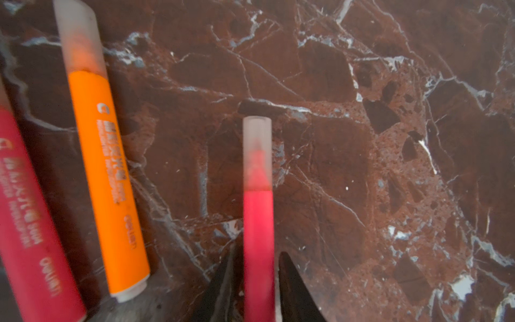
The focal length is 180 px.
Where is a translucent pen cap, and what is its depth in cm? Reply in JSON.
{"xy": [77, 27], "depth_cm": 8.7}
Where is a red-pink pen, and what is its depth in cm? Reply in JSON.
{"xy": [258, 199], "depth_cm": 8.5}
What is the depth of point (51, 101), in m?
0.091
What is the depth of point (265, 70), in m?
0.117
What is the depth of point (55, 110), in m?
0.091
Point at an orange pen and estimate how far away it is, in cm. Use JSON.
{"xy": [124, 255], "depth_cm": 7.9}
